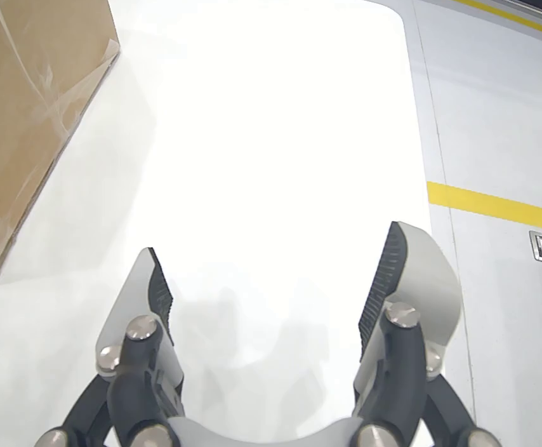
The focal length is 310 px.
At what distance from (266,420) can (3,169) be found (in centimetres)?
20.5

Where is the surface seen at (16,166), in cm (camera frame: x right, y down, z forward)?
(-15.1, -3.2, 17.7)

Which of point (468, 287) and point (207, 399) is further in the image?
point (468, 287)

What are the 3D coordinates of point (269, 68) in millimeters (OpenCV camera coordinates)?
(-4, -145, 289)

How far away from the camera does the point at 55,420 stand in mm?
158

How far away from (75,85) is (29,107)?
0.151 ft

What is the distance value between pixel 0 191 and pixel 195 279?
121mm

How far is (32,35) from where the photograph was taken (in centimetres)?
16.4

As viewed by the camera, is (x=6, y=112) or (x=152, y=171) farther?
(x=152, y=171)

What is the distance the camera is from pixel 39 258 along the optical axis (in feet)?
0.637

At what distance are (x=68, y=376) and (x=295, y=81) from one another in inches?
11.09

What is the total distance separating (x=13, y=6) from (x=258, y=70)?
186 mm

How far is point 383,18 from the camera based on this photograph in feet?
1.050

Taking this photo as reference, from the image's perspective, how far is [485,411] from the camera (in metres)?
0.725

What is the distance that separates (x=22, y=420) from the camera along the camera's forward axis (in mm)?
155

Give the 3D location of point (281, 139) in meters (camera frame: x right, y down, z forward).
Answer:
(0.006, -0.068, 0.261)

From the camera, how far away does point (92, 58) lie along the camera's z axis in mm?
223

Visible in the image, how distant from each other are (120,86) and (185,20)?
10.2 cm

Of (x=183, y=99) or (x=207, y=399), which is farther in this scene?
(x=183, y=99)

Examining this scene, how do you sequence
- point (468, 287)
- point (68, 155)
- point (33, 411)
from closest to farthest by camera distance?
point (33, 411) → point (68, 155) → point (468, 287)

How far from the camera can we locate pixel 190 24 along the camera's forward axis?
0.296 metres

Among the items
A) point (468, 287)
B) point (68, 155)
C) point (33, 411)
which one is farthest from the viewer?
point (468, 287)

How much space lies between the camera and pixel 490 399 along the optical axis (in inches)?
29.21
